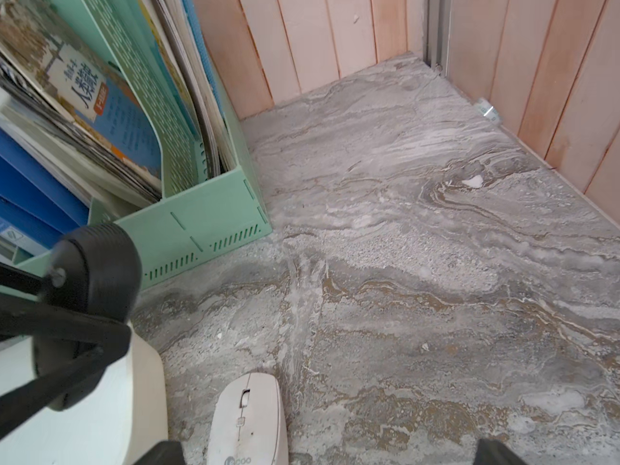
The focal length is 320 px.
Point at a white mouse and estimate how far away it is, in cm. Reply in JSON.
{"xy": [249, 450], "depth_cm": 23.6}
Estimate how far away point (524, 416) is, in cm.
23.4
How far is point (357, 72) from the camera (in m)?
0.56
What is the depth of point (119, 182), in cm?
33.7
